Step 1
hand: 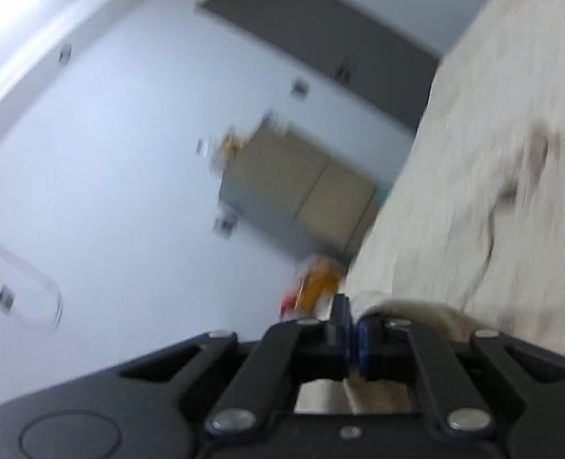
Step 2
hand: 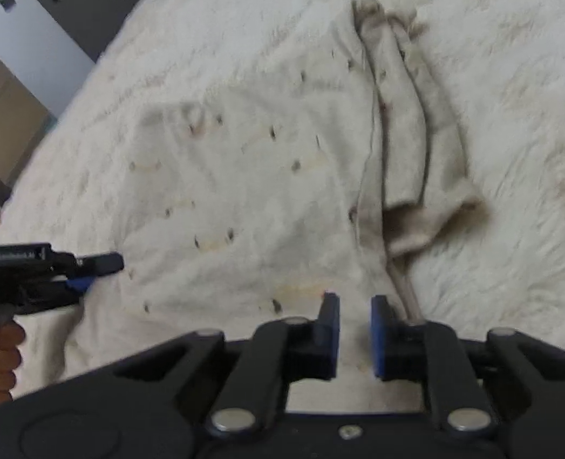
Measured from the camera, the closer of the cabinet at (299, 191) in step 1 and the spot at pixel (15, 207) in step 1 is the cabinet at (299, 191) in step 1.
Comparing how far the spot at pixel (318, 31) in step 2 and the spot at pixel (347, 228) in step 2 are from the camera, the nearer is the spot at pixel (347, 228) in step 2.
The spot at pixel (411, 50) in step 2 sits 0.24 metres from the camera.
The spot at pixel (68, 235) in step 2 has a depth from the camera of 0.48 metres.
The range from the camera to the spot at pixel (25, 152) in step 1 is 2.11 metres.
